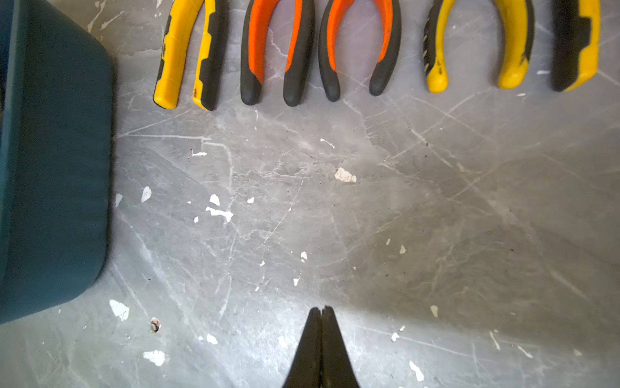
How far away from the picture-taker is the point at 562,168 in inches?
5.04

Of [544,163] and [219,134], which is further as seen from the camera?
[219,134]

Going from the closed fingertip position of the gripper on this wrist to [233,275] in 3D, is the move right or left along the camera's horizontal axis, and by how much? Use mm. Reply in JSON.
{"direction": "left", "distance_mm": 62}

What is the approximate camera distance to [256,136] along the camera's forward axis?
17.1 cm

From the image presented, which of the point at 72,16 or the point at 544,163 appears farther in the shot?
the point at 72,16

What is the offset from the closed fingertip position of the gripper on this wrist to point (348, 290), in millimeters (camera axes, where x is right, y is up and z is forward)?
(20, -8, 49)

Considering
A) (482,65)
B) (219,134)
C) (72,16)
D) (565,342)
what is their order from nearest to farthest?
(565,342), (482,65), (219,134), (72,16)

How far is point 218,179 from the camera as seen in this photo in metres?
0.17

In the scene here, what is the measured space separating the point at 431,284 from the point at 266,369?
12.1 centimetres

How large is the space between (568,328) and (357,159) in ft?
0.48

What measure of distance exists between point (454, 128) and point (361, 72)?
7.4 centimetres

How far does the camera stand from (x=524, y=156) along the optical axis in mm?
132

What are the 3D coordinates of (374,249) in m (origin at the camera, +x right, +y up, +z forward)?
(0.038, -0.033, 0.144)

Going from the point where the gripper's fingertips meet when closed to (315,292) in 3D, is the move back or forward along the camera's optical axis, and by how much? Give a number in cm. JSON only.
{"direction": "forward", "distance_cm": 5.3}

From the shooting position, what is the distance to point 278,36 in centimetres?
17.9

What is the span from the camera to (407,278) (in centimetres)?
13.8

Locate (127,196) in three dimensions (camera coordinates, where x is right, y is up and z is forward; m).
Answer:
(-0.163, -0.001, 0.188)

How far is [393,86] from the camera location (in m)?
0.15

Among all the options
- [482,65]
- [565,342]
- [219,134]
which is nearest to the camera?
[565,342]

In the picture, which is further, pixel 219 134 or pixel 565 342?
pixel 219 134

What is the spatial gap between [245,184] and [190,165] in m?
0.05

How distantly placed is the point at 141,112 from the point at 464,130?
0.26m

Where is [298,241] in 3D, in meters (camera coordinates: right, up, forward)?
(-0.013, -0.030, 0.154)

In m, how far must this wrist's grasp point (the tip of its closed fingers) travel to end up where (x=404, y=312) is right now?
0.07

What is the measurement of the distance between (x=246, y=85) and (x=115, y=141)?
14.0cm

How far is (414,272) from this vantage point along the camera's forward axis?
137 millimetres

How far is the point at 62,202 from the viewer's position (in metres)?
0.16
